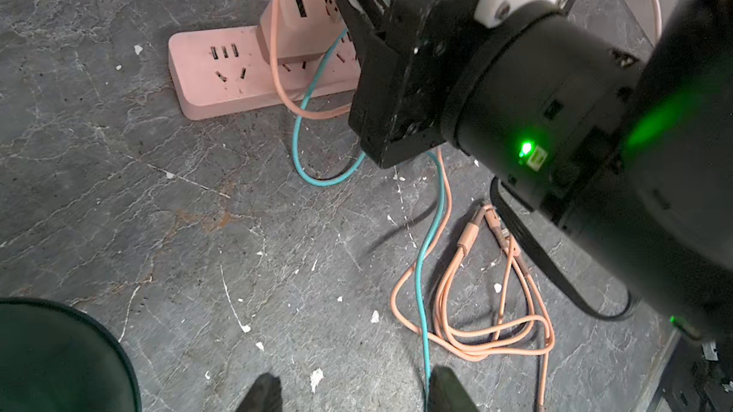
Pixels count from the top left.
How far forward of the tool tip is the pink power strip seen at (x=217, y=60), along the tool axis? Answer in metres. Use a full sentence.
The fingertips would draw even with the pink power strip seen at (x=217, y=60) after a forward move of 0.181 metres.
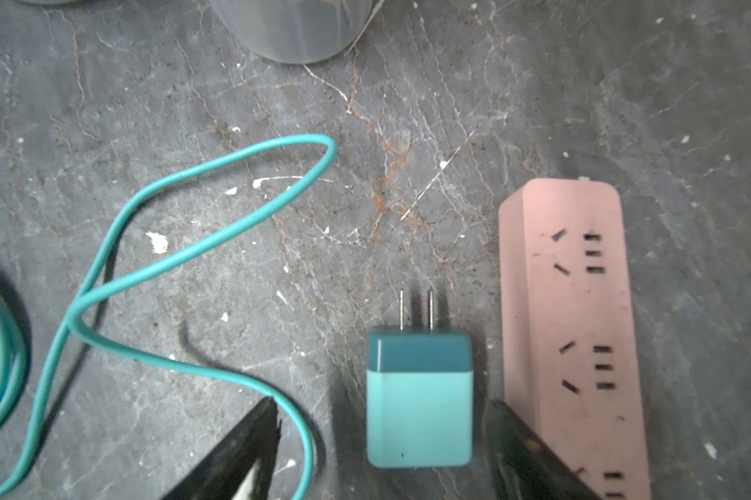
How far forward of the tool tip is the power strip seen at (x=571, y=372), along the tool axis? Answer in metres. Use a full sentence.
The fingertips would draw even with the power strip seen at (x=571, y=372) after a forward move of 0.015 metres.
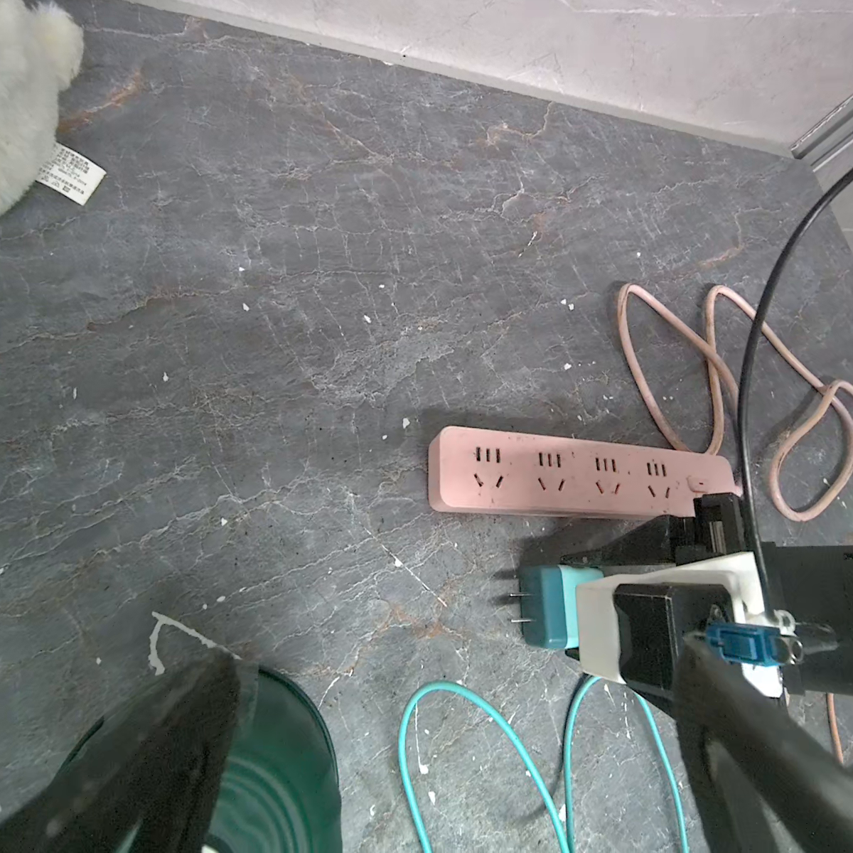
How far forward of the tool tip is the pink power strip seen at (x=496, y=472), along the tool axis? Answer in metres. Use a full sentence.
The fingertips would draw even with the pink power strip seen at (x=496, y=472) after a forward move of 0.169 metres.
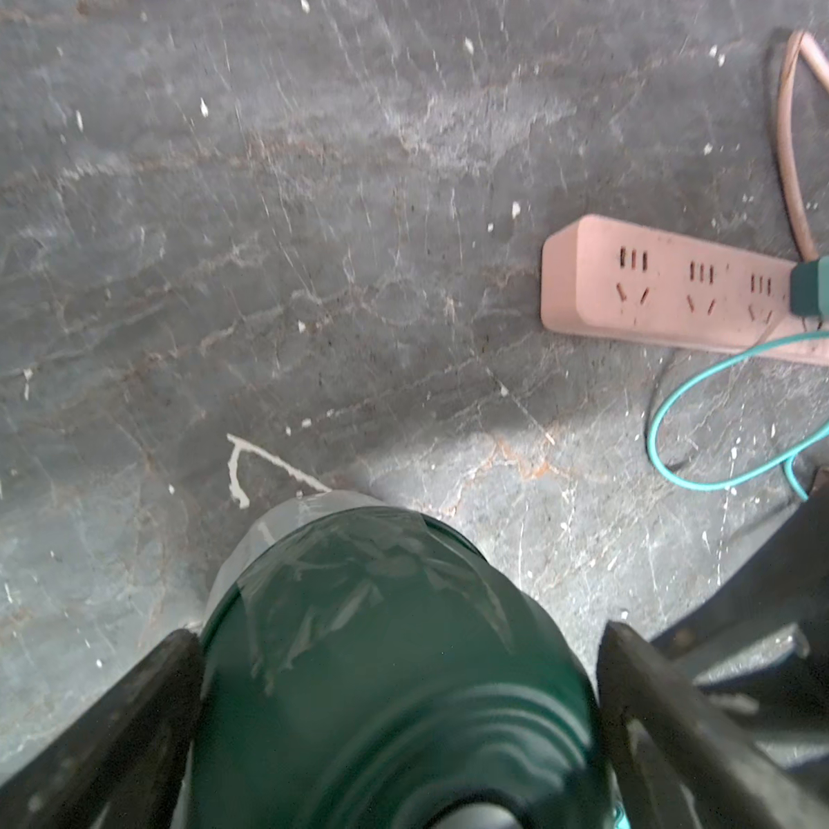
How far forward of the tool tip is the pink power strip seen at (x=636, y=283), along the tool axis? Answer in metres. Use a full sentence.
The fingertips would draw even with the pink power strip seen at (x=636, y=283) after a forward move of 0.138 metres.
